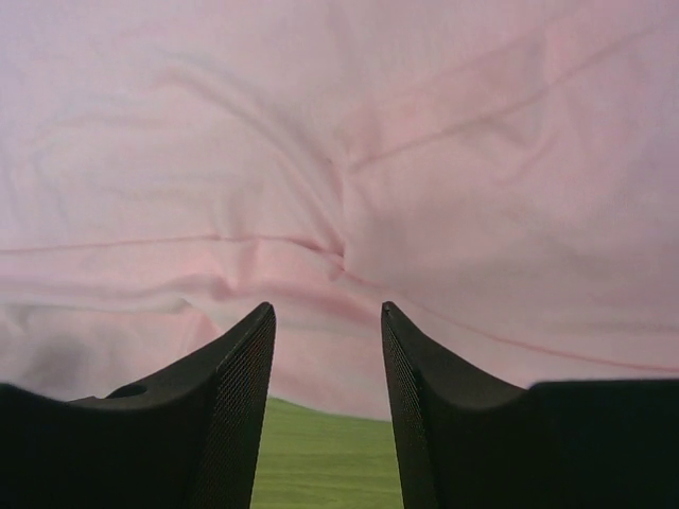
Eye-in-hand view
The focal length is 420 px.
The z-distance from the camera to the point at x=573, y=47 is 18 centimetres.
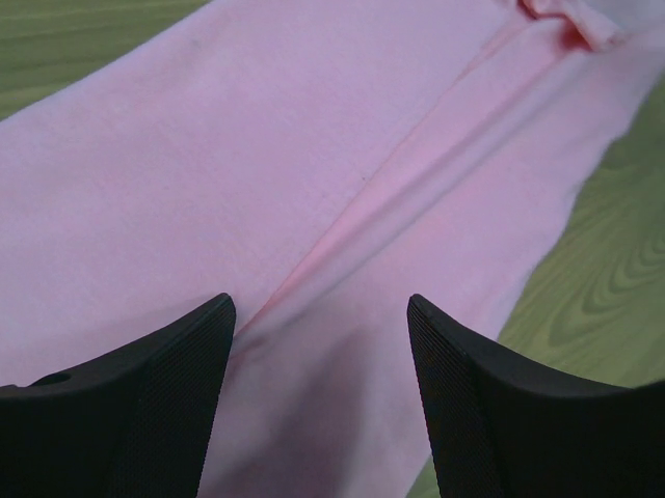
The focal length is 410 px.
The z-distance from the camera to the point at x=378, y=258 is 20 centimetres.
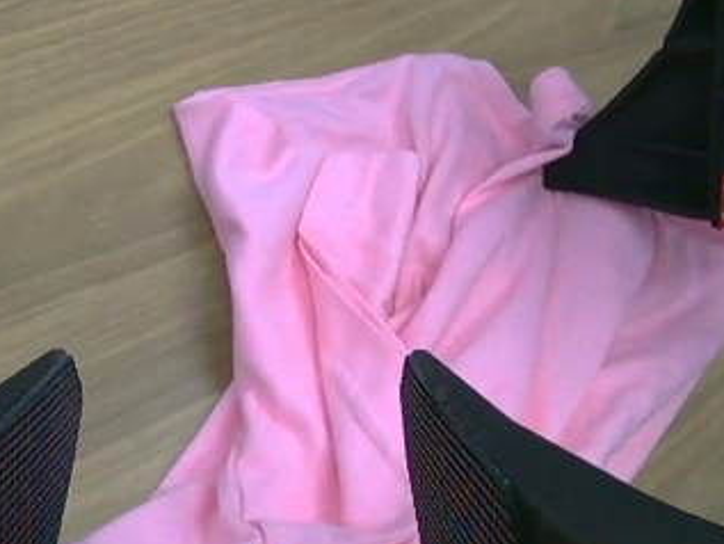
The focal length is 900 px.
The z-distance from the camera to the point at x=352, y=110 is 37 centimetres.
